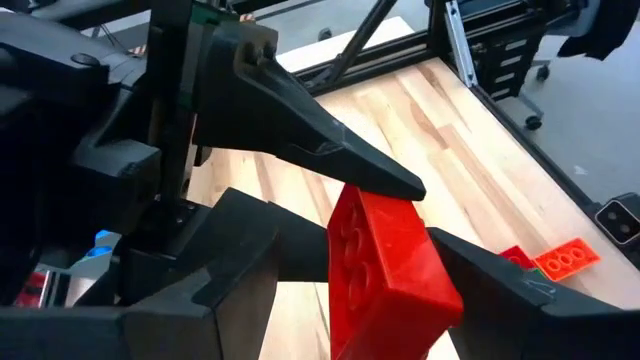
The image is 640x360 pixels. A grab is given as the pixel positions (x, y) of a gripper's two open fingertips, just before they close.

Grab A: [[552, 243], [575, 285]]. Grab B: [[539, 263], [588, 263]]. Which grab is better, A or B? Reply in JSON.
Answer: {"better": "A", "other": "too_narrow"}

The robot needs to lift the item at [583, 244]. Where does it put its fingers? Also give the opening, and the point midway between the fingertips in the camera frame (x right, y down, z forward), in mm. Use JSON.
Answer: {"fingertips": [[538, 246], [561, 291]], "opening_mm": 56, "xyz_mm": [272, 102, 384]}

